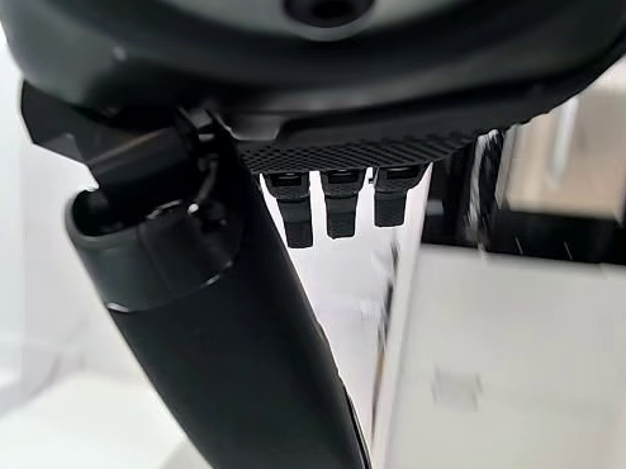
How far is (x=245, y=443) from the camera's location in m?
0.076

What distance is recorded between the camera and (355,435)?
9.6cm

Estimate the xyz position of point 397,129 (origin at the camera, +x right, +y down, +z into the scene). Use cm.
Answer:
(1.6, -1.9, 7.4)

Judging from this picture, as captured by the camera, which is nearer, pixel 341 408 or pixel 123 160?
pixel 123 160

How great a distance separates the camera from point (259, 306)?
69mm

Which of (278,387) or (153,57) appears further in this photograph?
(278,387)

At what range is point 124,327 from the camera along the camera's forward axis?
0.066 m

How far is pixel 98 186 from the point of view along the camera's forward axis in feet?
0.201

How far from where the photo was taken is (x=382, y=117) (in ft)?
0.232

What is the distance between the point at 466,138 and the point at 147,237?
0.061 metres

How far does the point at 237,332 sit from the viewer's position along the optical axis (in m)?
0.068

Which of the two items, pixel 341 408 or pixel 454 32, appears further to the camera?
pixel 341 408

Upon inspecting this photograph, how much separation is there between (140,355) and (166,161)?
0.036 metres

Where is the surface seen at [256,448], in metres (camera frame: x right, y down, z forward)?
(-0.012, 0.045, 0.077)

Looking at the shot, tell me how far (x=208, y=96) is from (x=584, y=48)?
5.3cm

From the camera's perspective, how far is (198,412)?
0.072 metres

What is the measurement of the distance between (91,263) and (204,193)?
22 millimetres

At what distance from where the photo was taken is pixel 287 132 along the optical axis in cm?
7.3

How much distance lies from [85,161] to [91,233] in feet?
0.039

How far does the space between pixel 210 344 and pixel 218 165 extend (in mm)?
32

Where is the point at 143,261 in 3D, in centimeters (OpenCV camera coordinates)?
(-2.8, 0.5, 6.1)
